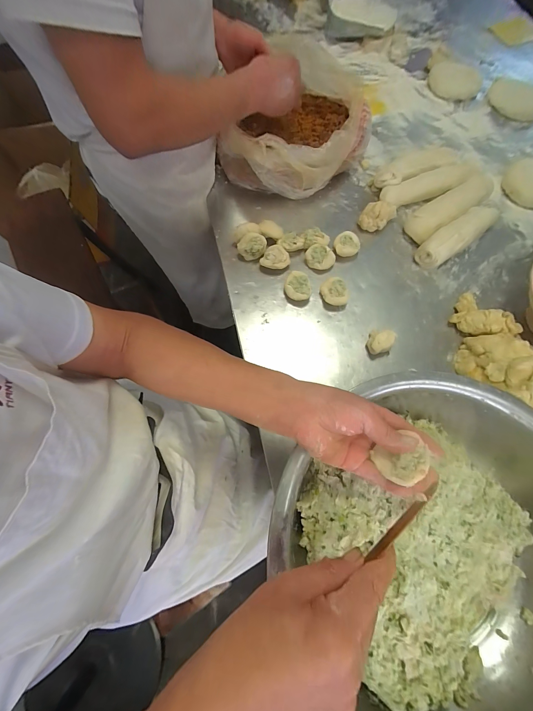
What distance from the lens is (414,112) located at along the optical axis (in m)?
0.680

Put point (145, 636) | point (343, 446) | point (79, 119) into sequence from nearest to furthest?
point (343, 446), point (79, 119), point (145, 636)

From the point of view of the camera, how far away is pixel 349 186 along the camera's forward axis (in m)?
0.609

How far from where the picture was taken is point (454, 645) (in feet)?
1.007

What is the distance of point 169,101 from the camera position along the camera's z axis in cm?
35.0

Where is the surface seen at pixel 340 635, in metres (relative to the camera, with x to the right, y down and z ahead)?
(0.047, 0.172, 0.183)

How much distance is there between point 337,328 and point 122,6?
46.3 cm

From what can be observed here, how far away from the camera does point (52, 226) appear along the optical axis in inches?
31.65

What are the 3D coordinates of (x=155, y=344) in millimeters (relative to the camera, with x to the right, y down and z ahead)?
(-131, -15, 338)

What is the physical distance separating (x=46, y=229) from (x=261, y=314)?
2.499 feet

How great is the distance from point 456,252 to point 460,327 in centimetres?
15.1

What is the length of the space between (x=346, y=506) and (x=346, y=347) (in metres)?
0.250

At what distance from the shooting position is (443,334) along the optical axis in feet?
1.613

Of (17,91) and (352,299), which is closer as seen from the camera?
(352,299)

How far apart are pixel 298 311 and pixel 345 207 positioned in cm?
27.4

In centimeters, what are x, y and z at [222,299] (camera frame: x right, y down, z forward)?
(-12.5, -16.7, 80.4)

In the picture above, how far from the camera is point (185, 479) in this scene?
39.6 centimetres

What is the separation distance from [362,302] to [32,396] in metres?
0.482

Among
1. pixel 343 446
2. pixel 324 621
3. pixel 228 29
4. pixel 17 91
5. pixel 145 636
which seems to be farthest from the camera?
pixel 17 91

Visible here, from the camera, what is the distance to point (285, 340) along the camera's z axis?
49.6cm

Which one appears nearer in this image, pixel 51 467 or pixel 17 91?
pixel 51 467

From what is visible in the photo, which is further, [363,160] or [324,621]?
[363,160]

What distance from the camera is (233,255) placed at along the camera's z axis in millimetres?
543
